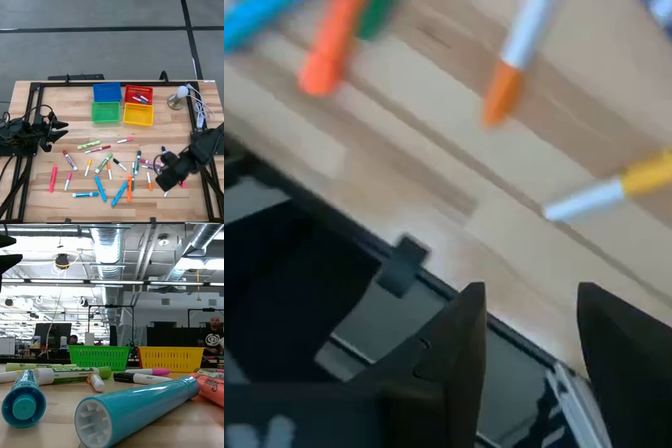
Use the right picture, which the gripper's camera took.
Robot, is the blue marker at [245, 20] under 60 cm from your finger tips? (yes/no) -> yes
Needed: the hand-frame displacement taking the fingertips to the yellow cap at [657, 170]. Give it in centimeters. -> right by 7.9 cm, up by 0.7 cm and forward by 12.0 cm
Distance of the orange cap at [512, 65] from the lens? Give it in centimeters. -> 21.5 cm
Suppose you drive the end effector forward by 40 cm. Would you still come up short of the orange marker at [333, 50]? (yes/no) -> no
